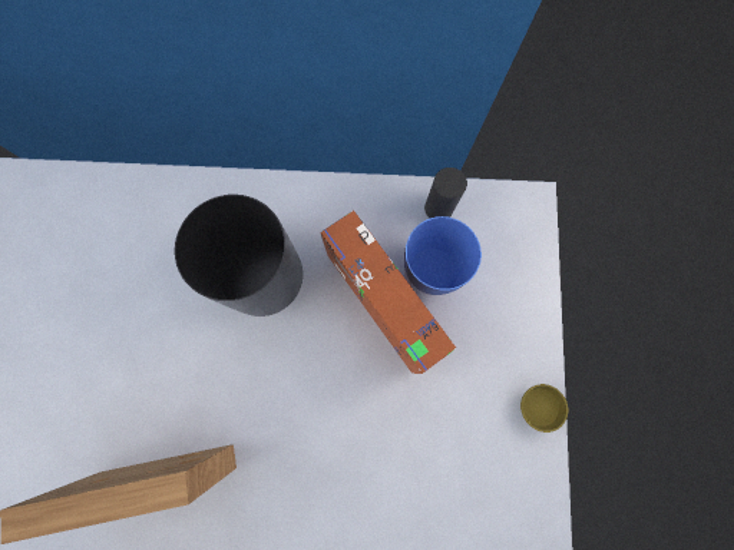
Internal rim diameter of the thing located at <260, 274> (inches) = 4.2
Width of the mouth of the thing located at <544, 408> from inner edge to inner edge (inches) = 2.0
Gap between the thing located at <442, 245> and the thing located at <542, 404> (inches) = 5.8
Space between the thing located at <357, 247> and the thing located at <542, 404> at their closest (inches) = 4.2
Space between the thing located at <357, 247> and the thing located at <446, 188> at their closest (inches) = 3.7
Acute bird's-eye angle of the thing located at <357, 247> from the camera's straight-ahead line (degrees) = 37
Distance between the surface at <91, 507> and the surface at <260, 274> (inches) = 11.5
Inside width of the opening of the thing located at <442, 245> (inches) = 3.2
